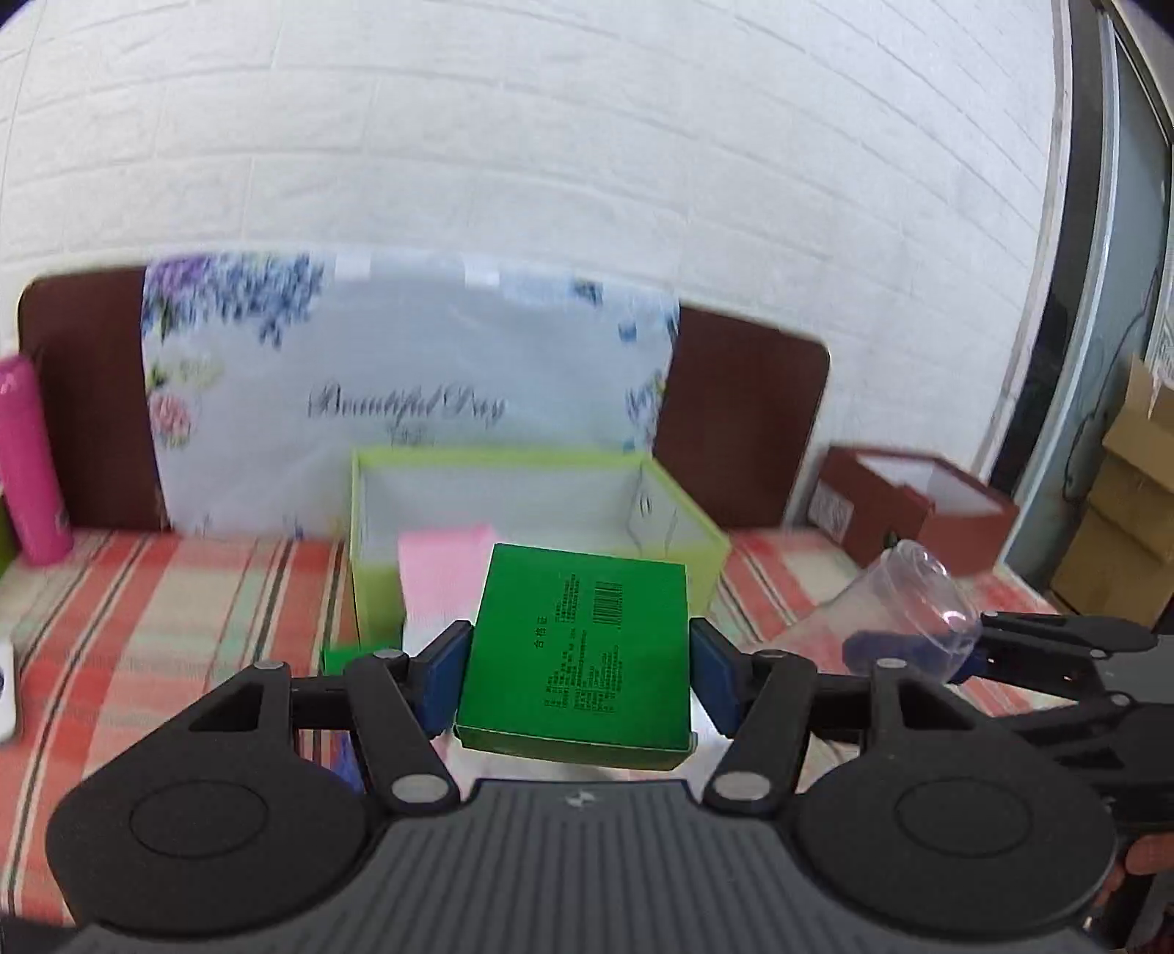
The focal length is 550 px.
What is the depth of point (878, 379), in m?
0.633
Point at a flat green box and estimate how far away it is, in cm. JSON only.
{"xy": [580, 646], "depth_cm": 13.1}
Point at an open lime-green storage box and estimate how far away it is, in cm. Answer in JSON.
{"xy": [682, 507], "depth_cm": 47.0}
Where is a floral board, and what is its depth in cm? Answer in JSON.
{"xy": [412, 395], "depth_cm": 44.4}
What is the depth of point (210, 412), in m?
0.385
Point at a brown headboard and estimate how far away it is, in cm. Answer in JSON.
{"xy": [741, 412], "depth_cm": 55.9}
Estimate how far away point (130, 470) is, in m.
0.380
